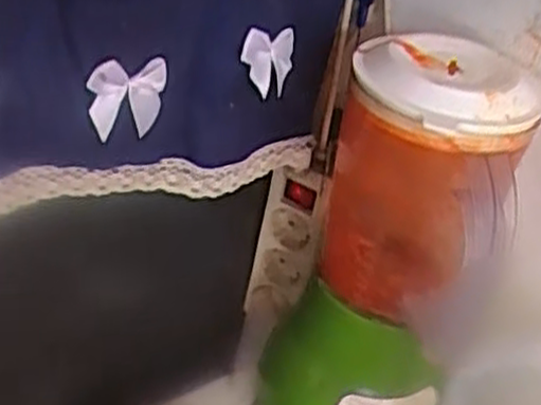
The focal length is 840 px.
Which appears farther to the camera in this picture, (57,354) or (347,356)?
(57,354)

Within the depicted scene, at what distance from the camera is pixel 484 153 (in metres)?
0.51

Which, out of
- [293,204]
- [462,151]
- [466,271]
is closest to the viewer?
[462,151]

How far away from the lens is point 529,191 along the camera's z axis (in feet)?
1.94

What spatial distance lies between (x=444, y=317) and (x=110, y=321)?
0.34 m

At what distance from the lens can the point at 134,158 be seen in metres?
0.53

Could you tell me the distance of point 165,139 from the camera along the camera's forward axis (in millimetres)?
529

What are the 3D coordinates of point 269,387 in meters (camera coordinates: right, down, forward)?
(-0.001, 0.148, 0.676)

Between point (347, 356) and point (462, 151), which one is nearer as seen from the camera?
point (462, 151)

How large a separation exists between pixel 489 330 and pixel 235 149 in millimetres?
213

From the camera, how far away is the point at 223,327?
82.2 cm

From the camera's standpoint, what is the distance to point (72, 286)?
739 mm

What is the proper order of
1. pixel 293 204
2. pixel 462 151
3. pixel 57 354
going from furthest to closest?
pixel 57 354 → pixel 293 204 → pixel 462 151

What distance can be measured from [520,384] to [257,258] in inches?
10.21

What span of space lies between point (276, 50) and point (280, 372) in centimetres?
27.0

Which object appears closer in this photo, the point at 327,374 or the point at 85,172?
the point at 85,172

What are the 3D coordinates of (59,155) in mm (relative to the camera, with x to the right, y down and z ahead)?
(-123, -27, 489)

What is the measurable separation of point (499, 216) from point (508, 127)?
7.2 centimetres

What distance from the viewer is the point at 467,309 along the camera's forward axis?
574mm

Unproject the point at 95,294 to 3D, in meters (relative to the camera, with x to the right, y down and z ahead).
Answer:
(-0.158, 0.083, 0.756)

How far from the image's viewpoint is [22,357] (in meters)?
0.77

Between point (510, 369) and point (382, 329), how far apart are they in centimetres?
9.2

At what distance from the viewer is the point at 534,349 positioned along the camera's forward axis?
1.890ft
